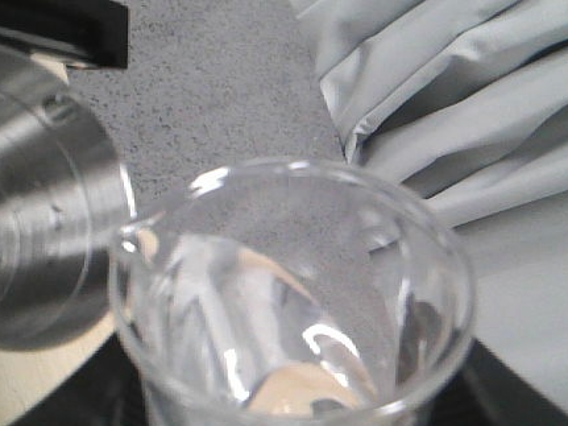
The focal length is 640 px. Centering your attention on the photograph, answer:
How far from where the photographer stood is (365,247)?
4.76 inches

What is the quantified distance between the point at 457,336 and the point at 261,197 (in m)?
0.041

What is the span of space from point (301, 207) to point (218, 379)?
3.9 centimetres

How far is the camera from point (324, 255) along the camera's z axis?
0.412 feet

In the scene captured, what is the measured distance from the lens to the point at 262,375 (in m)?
0.133

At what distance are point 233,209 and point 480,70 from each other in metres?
0.434

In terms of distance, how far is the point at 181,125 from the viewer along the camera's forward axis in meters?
0.399

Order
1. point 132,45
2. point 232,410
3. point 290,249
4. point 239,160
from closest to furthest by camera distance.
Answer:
point 232,410 < point 290,249 < point 132,45 < point 239,160

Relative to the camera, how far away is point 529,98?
1.588ft

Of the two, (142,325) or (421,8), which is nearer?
(142,325)

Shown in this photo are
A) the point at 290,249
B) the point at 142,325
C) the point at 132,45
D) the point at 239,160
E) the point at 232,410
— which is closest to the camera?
the point at 232,410

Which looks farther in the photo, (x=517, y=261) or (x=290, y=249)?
(x=517, y=261)

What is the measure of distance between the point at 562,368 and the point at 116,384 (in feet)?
1.628

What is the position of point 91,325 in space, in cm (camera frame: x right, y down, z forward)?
(-3.0, 1.7, 10.2)

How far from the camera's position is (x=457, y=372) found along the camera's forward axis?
3.63 inches

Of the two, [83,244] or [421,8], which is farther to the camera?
[421,8]

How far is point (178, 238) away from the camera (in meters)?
0.115

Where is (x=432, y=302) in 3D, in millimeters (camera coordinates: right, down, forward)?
(25, 15, 111)

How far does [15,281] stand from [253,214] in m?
0.042

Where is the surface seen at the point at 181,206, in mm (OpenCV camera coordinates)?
(-18, -1, 112)

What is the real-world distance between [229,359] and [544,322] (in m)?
0.462

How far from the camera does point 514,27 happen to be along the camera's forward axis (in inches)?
18.90

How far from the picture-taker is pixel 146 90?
1.257 ft
